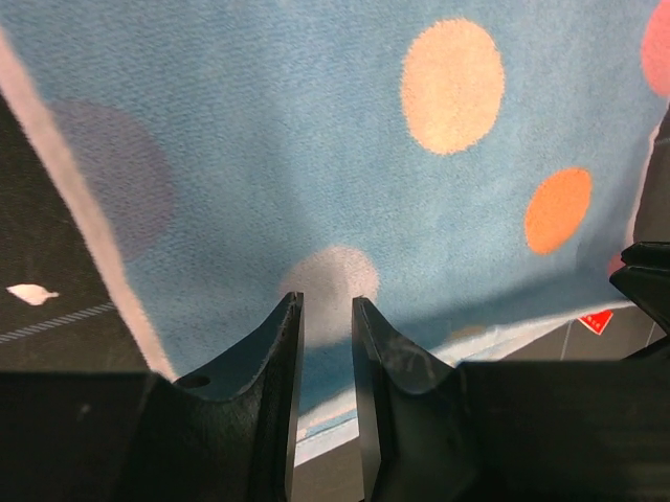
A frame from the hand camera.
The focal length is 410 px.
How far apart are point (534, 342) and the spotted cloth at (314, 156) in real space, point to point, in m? 0.200 m
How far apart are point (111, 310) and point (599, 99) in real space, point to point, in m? 0.212 m
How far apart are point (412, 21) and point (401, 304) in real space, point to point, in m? 0.109 m
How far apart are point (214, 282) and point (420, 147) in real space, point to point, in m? 0.087 m
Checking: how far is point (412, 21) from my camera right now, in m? 0.131 m
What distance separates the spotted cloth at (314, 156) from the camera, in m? 0.135 m
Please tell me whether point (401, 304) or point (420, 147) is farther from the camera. point (401, 304)
